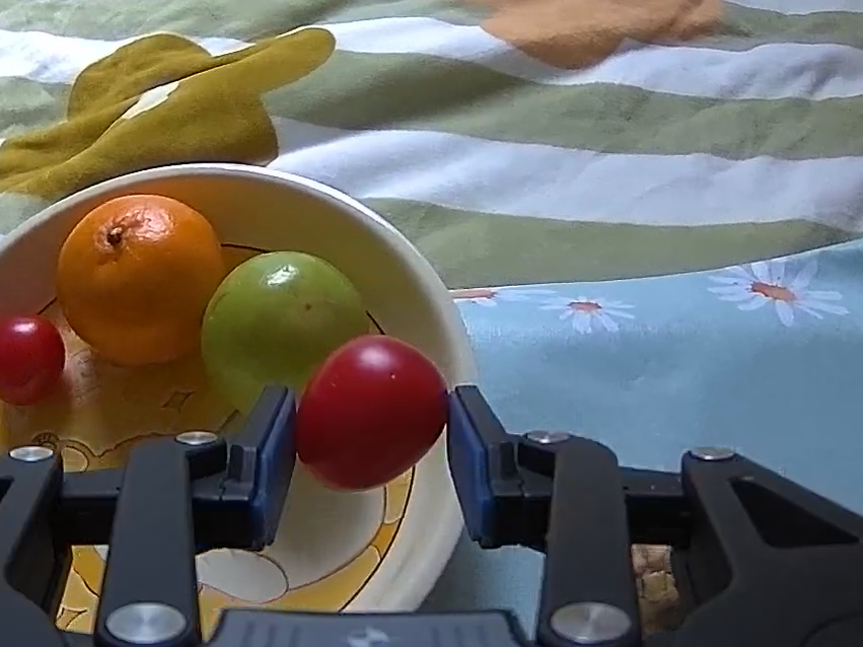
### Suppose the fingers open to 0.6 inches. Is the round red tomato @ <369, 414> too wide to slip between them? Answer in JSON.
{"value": true}

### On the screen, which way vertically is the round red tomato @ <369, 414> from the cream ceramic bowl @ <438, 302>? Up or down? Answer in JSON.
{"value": "down"}

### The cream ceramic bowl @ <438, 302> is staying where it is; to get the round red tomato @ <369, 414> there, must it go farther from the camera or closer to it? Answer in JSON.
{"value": "farther"}

